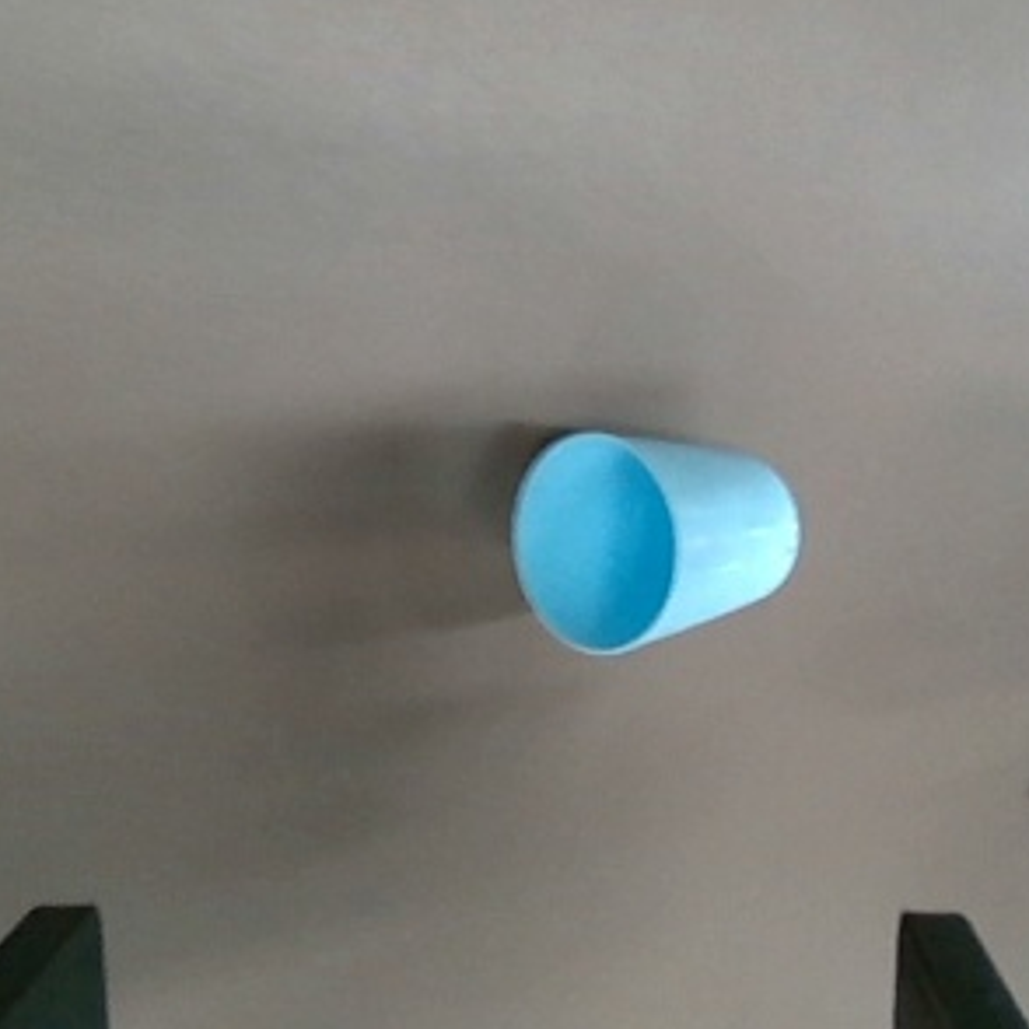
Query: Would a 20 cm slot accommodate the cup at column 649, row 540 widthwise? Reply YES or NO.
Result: YES
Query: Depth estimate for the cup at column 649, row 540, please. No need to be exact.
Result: approximately 43 cm
